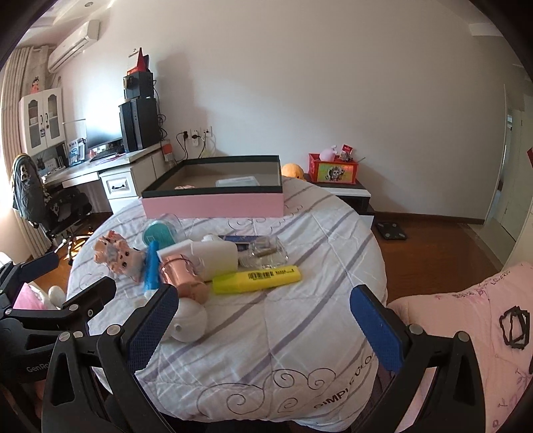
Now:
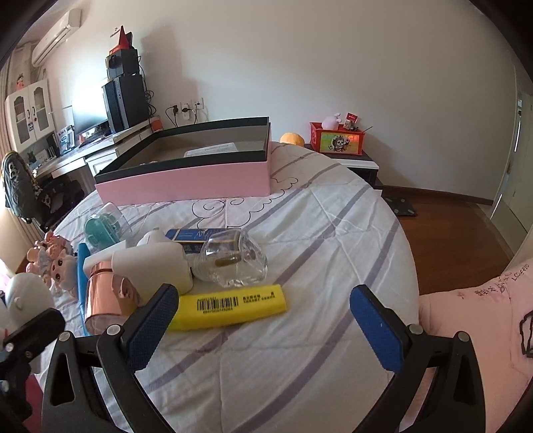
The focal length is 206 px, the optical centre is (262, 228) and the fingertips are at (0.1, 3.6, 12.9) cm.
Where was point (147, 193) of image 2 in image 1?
[188, 210]
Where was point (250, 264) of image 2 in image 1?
[280, 254]
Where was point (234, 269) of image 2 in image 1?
[267, 259]
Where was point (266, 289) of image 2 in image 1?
[289, 267]
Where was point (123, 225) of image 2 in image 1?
[179, 231]
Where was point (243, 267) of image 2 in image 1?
[274, 257]
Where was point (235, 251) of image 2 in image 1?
[270, 247]
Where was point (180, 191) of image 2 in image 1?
[216, 211]
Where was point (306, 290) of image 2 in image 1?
[311, 270]
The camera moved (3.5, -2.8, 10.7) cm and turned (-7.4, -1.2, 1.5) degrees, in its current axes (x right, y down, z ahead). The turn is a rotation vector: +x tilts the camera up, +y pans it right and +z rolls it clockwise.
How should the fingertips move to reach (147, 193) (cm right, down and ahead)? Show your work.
Match in image 1: (188, 210)
Lens distortion: too large to triangulate
Estimated depth ~ 25.7 cm
Right of the camera ~ -16.4 cm
Down from the camera ~ -4.9 cm
Offset = (right, down, depth) - fingertips = (-16.4, -4.9, 25.7) - (0.1, 3.6, 12.9) = (-16.5, -8.5, 12.8) cm
Is that point where the fingertips would close? no
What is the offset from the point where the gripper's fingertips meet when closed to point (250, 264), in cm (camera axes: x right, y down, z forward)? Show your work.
Match in image 1: (280, 254)
Lens distortion: small
Corrected for the turn = (280, 254) rotated by (7.4, 1.2, -1.5) degrees = (285, 227)
Disparity in y = 227 - 264 = -37 px
Pixels from centre = 227 - 228 = -1 px
Depth = (focal length * move down - pixels from centre * move ahead) / disparity = (206 * (-2.8) - (-1) * 10.7) / (-37) = (-576.8 - (-10.7)) / (-37) = -566.1 / (-37) = 15.3 cm
Right of the camera = (x - centre x) * depth / focal length = (250 - 262) * 15.3 / 206 = -0.9 cm
Down from the camera = (y - centre y) * depth / focal length = (264 - 228) * 15.3 / 206 = 2.7 cm
Offset = (right, down, depth) - fingertips = (-0.9, 2.7, 15.3) - (0.1, 3.6, 12.9) = (-1.0, -0.9, 2.4) cm
Is that point where the fingertips would close? no
